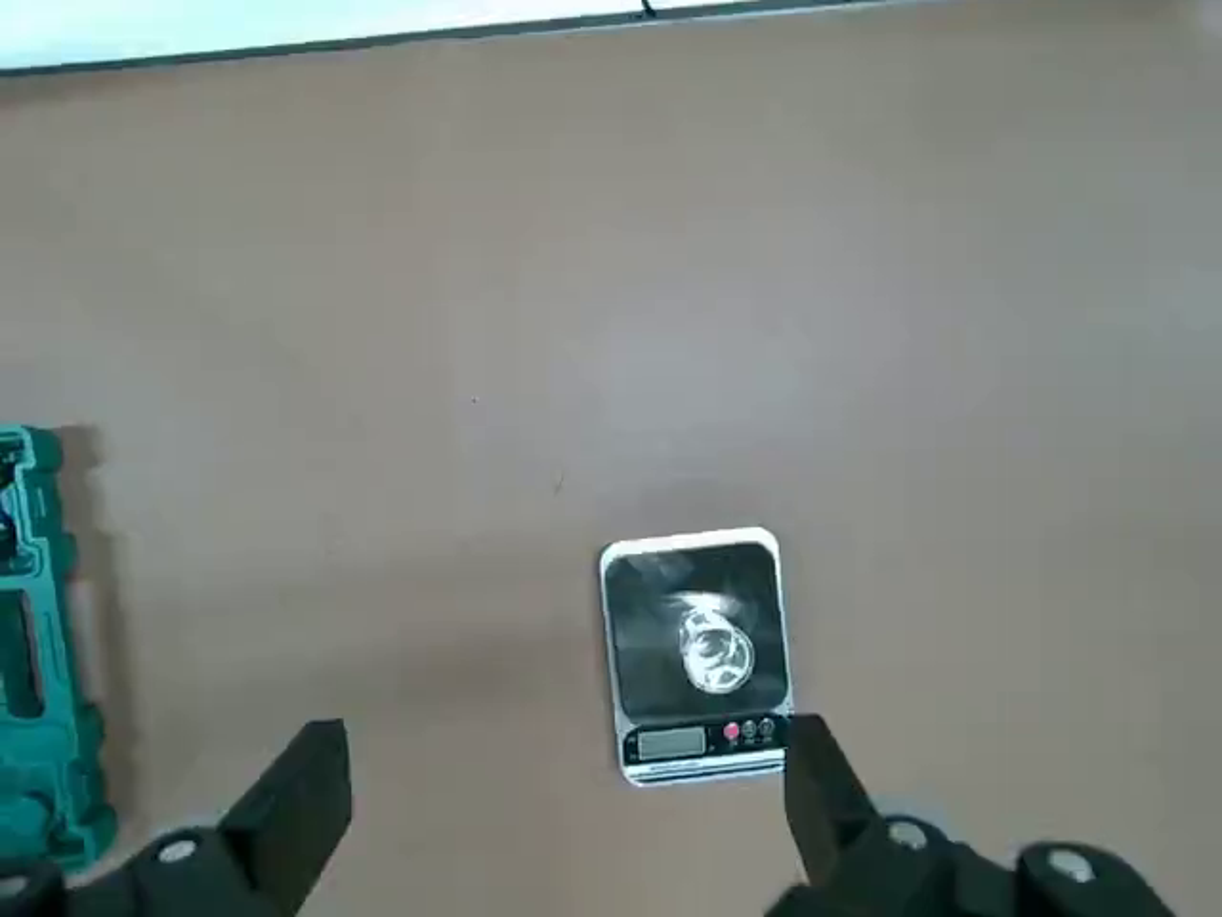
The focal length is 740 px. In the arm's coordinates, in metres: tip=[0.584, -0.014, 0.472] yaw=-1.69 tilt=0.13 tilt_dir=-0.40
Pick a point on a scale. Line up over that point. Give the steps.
Scale: at (694, 610)
Going straight down, the gripper lands at: (585, 532)
Error right in the picture: about 0.086 m
Error up in the picture: about -0.061 m
Picture right, in the arm's axes = (cos(yaw), sin(yaw)) = (cos(-1.69), sin(-1.69)) = (-0.119, -0.993)
Picture up, in the arm's axes = (-sin(yaw), cos(yaw)) = (0.993, -0.119)
Move = error right * picture right + error up * picture up = 0.086 * (-0.119, -0.993) + (-0.061) * (0.993, -0.119) = (-0.071, -0.078) m
Goal = tip + move = (0.584, -0.014) + (-0.071, -0.078) = (0.513, -0.092) m
Distance to move = sqrt((-0.071)^2 + (-0.078)^2) = 0.105 m
Lined up to begin with (within 0.02 m)? 0.105 >= 0.02, so no
